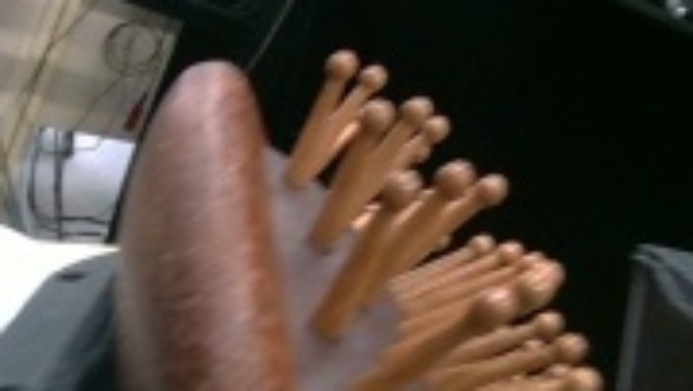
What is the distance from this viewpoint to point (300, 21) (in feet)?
4.972

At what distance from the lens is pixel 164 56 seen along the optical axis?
1.792 metres

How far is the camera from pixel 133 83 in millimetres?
1783

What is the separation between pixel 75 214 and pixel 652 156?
122.2cm

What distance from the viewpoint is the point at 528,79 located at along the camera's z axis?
4.672ft

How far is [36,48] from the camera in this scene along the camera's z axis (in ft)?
5.198

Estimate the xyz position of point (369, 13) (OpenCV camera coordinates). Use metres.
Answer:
(0.040, -0.335, 1.595)

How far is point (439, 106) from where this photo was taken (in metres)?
1.537

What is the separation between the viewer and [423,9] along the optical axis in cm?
156.4

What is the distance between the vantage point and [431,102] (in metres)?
1.547

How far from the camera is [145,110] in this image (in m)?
1.802

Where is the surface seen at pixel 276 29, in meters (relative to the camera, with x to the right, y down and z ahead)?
(-0.124, -0.288, 1.488)

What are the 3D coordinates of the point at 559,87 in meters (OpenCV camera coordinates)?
(0.339, -0.171, 1.386)
